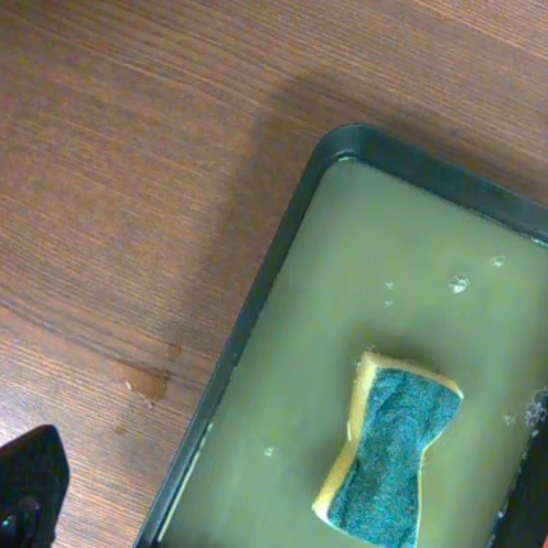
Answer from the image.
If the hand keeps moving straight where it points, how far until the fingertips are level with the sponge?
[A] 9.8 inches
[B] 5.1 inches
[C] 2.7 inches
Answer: [B] 5.1 inches
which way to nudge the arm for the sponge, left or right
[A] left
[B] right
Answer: [B] right
